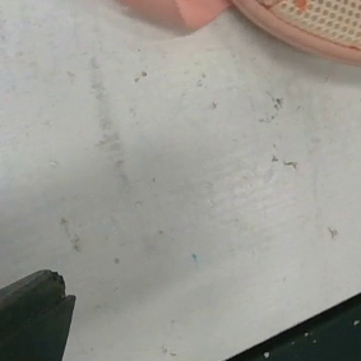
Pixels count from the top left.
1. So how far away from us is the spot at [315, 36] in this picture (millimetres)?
218 millimeters
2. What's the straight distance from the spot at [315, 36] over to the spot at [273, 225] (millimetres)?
86 millimeters
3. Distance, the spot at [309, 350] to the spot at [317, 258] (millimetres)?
47 millimeters
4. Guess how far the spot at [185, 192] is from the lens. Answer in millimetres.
234 millimeters
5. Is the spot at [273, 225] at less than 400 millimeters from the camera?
yes
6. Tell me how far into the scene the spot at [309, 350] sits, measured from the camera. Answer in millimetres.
267 millimeters
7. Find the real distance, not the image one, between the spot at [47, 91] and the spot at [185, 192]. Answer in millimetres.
67 millimeters
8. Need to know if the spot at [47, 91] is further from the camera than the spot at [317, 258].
no
